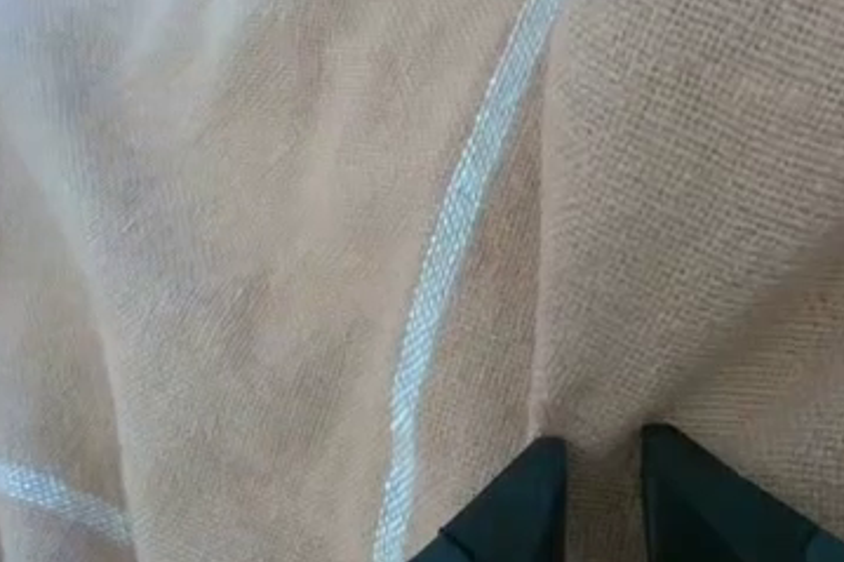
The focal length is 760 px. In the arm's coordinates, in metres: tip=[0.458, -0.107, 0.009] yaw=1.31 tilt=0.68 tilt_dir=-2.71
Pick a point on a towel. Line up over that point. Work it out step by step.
Towel: pixel (588, 422)
Where the gripper would land: (608, 475)
Gap right in the picture ≈ 0.000 m
Gap up in the picture ≈ 0.007 m
Picture right, in the arm's axes = (cos(yaw), sin(yaw)) = (cos(1.31), sin(1.31)) = (0.258, 0.966)
Picture up, in the arm's axes = (-sin(yaw), cos(yaw)) = (-0.966, 0.258)
Move = gap right * picture right + gap up * picture up = 0.000 * (0.258, 0.966) + 0.007 * (-0.966, 0.258) = (-0.007, 0.002) m
Target = tip + move = (0.458, -0.107) + (-0.007, 0.002) = (0.451, -0.105) m
Length of the move = sqrt((-0.007)^2 + 0.002^2) = 0.007 m
Already lined up (within 0.02 m)? 0.007 < 0.02, so yes
